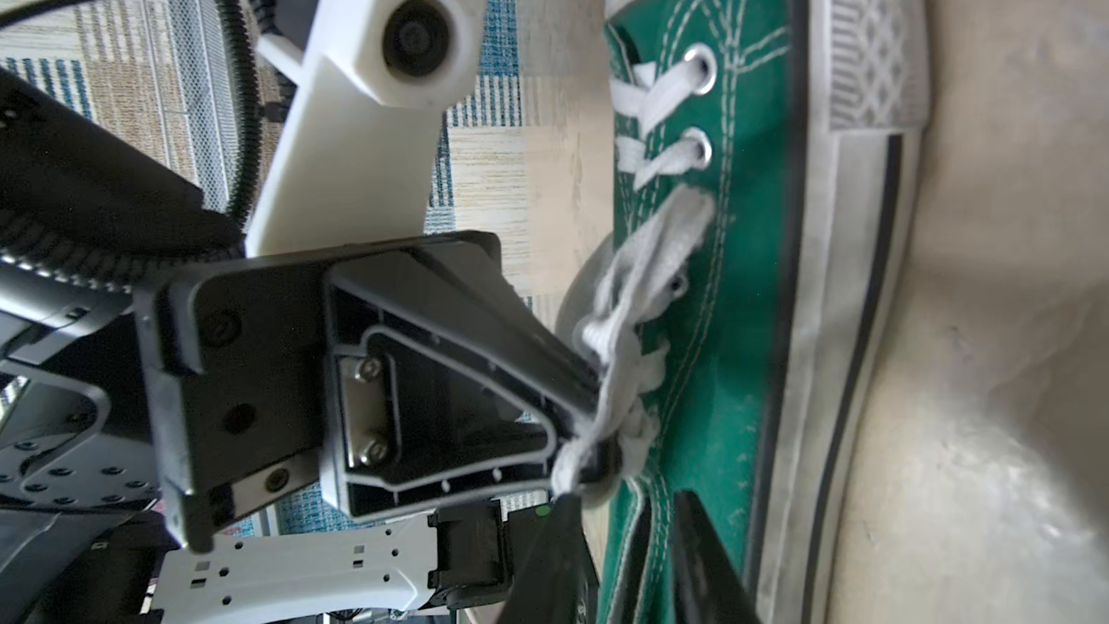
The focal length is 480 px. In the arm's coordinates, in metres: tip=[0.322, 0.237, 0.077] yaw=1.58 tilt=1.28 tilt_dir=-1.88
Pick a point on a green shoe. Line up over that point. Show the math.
Green shoe: pixel (764, 0)
Going straight down, the gripper lands at: (801, 478)
Error right in the picture: about 0.000 m
Error up in the picture: about 0.093 m
Picture right, in the arm's axes = (cos(yaw), sin(yaw)) = (cos(1.58), sin(1.58)) = (-0.009, 1.000)
Picture up, in the arm's axes = (-sin(yaw), cos(yaw)) = (-1.000, -0.009)
Move = error right * picture right + error up * picture up = 0.000 * (-0.009, 1.000) + 0.093 * (-1.000, -0.009) = (-0.093, -0.001) m
Target = tip + move = (0.322, 0.237) + (-0.093, -0.001) = (0.229, 0.236) m
Distance to move = sqrt((-0.093)^2 + (-0.001)^2) = 0.093 m
Lined up already (within 0.02 m)? 0.093 >= 0.02, so no
